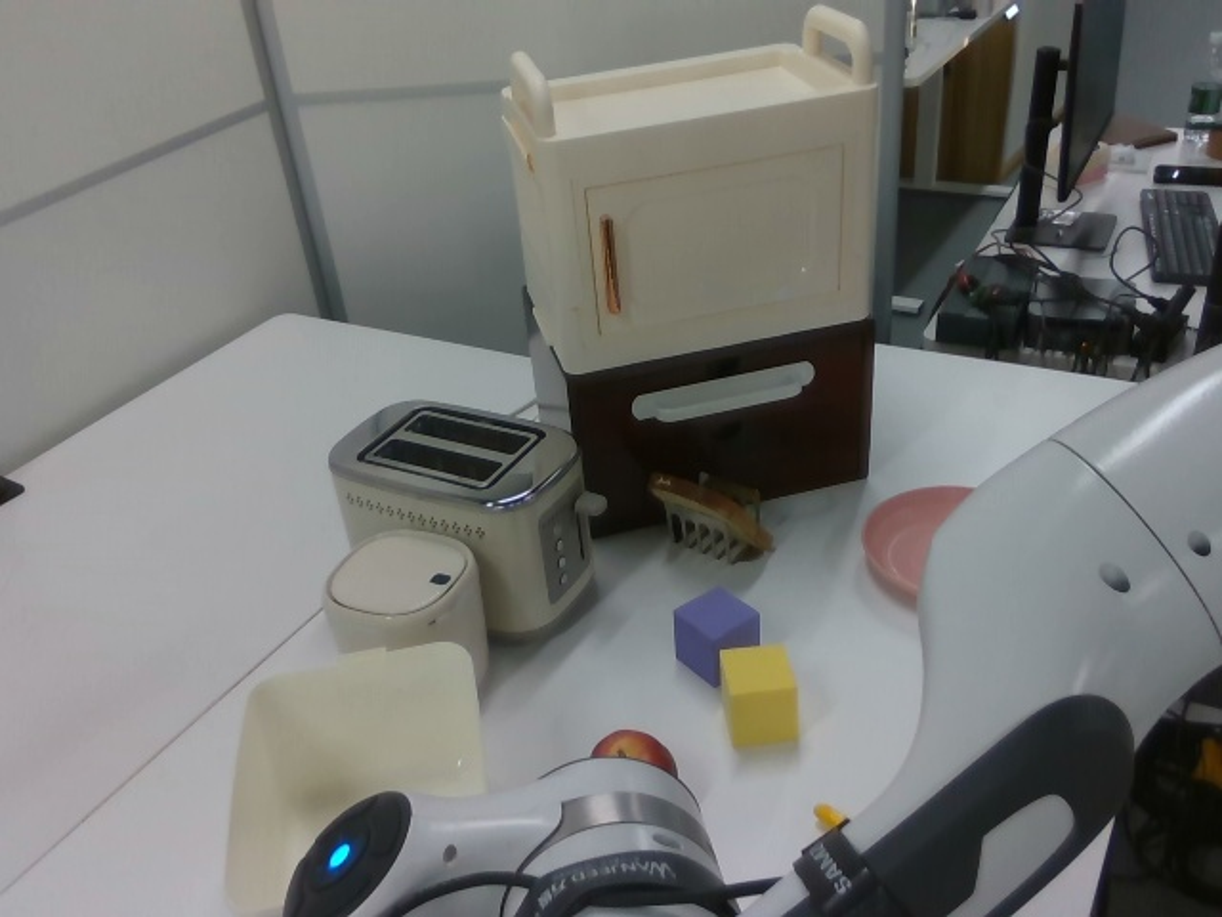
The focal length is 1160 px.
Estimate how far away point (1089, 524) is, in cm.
42.6
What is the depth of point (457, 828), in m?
0.472
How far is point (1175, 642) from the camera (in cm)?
42.0
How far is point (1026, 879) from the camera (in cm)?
40.2
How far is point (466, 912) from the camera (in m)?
0.468
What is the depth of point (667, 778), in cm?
51.1
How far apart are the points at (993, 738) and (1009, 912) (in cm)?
6.3
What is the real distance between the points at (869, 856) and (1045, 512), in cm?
14.3
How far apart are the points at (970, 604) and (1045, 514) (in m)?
0.044
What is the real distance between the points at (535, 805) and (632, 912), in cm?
7.5
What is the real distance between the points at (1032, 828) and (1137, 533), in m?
0.111
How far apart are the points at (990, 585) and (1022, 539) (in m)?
0.021
